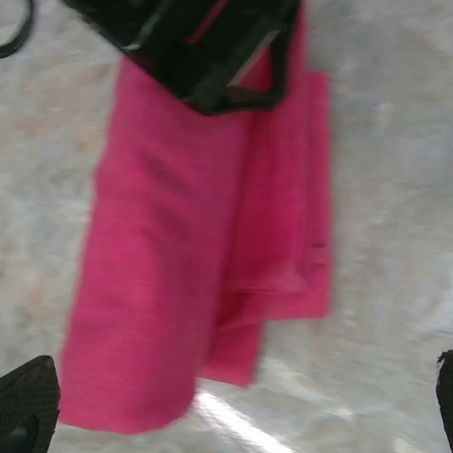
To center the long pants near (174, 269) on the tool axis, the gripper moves 3.2cm left and 2.4cm down.
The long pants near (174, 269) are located 9.7cm from the end effector's fingertips.
